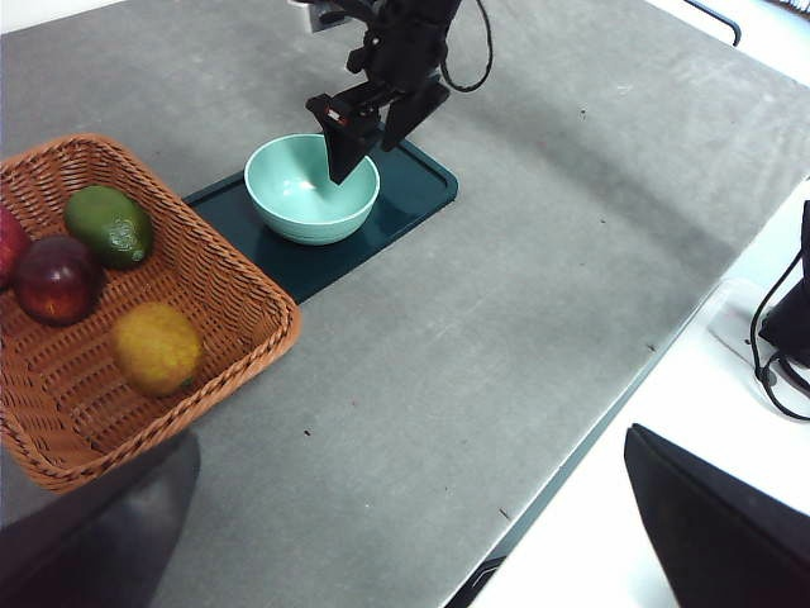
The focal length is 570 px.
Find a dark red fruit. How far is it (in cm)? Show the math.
Location: (58, 278)
Edges: (32, 242), (82, 320)
Size in the image = √((82 − 32)² + (320 − 242)²) = 93 px
Actual size ≈ 6.6 cm
Depth = focal length × actual size / size in the image = 570 × 6.6 / 93 = 40.5 cm
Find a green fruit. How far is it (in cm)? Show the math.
Location: (110, 226)
Edges: (76, 192), (145, 257)
Size in the image = √((145 − 76)² + (257 − 192)²) = 95 px
Actual size ≈ 7.5 cm
Depth = focal length × actual size / size in the image = 570 × 7.5 / 95 = 45.0 cm
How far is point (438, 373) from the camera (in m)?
0.482
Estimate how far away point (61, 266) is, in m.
0.418
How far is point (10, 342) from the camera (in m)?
0.434
